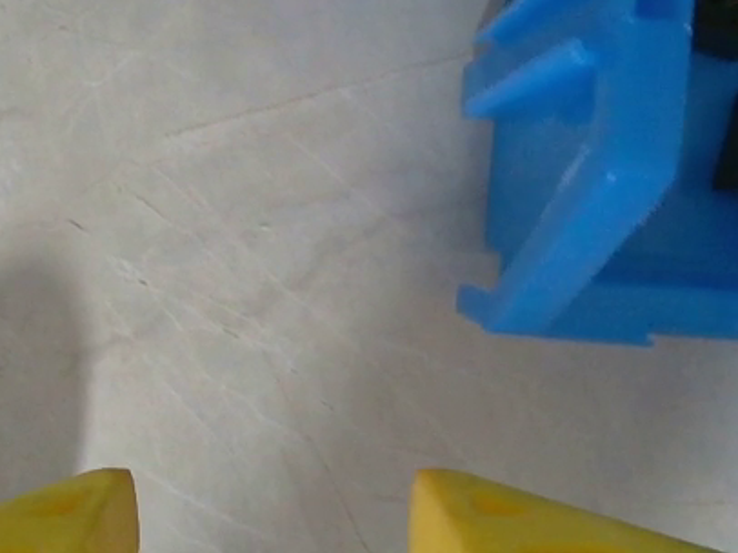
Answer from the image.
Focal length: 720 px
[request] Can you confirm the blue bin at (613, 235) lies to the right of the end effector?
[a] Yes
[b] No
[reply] a
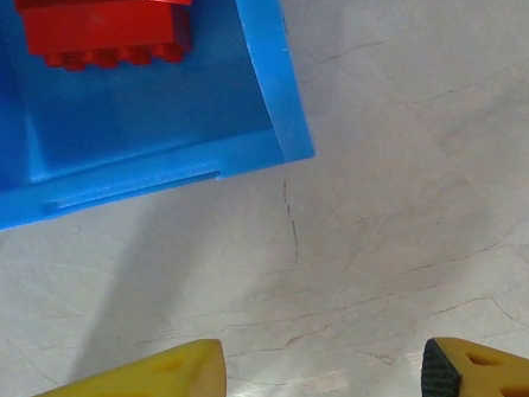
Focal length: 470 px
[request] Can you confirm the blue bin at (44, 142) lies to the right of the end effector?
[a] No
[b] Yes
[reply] a
